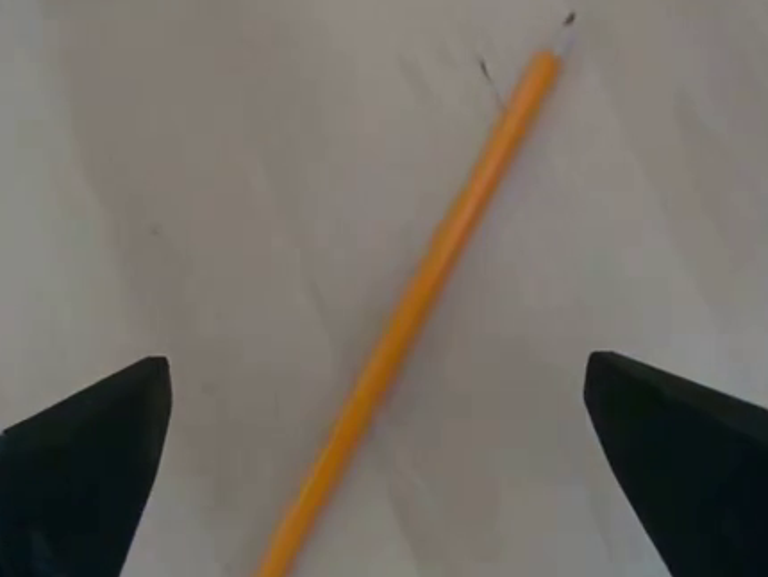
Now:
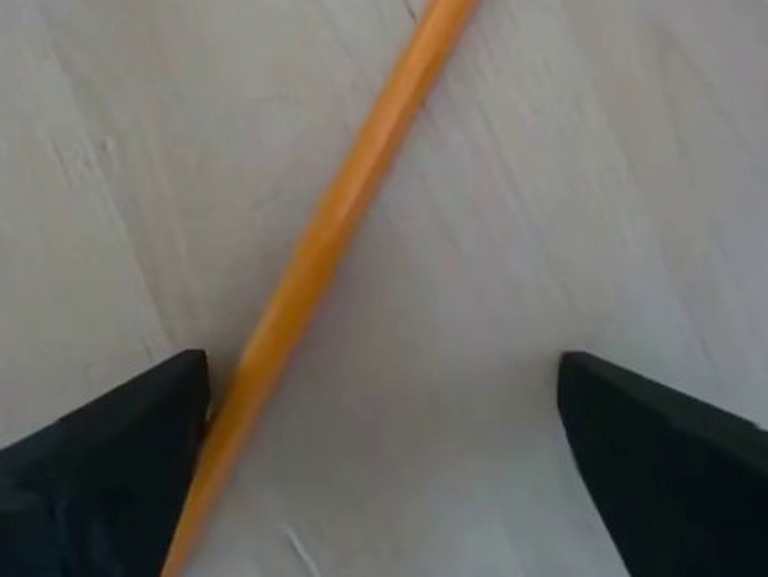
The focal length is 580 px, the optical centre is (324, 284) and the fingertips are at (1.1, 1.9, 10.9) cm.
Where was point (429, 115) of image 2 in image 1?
[511, 176]
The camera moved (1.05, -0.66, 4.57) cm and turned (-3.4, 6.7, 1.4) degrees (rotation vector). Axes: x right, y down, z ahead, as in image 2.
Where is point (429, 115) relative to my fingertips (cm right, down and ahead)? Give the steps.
In image 1: (511, 176)
Lens distortion: small
Without the rotation = (511, 176) rotated by (3.4, -6.7, -1.4) degrees = (437, 140)
Parallax in y = 140 - 115 = 25 px
Pixels from centre = 140 - 284 = -144 px
Depth = (focal length × move down - pixels from centre × move ahead) / parallax = (580 × (-0.66) - (-144) × 4.57) / 25 = (-382.8 - (-658.08)) / 25 = 275.28 / 25 = 11.0 cm
Right of the camera = (x - centre x) × depth / focal length = (429 - 324) × 11.0 / 580 = 2.0 cm
Down from the camera = (y - centre y) × depth / focal length = (115 - 284) × 11.0 / 580 = -3.2 cm
From the fingertips = (right, down, depth) - fingertips = (2.0, -3.2, 11.0) - (1.1, 1.9, 10.9) = (0.9, -5.1, 0.1) cm
Is that point where the fingertips would close? no
